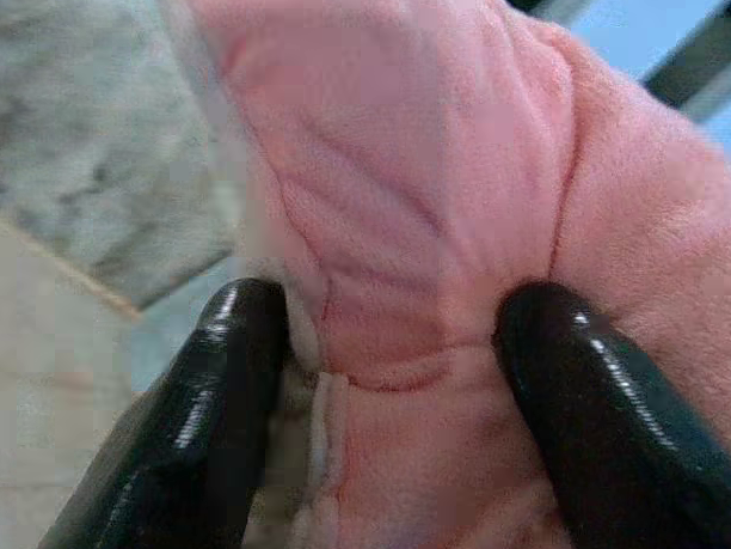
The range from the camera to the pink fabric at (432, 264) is 8.7 cm.
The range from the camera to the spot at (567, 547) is 7.6 cm.
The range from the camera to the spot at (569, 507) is 7.3 cm.
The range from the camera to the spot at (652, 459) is 5.8 cm.
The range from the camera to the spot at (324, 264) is 8.7 cm.
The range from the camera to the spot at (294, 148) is 8.5 cm.
